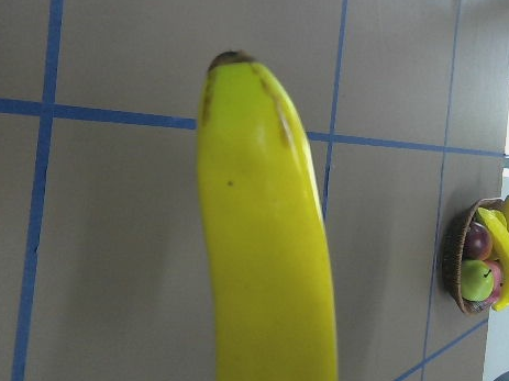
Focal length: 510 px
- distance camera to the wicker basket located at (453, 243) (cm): 96.0
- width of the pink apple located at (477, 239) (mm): 48
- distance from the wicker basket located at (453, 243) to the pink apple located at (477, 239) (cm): 4.3
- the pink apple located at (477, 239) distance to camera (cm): 95.0
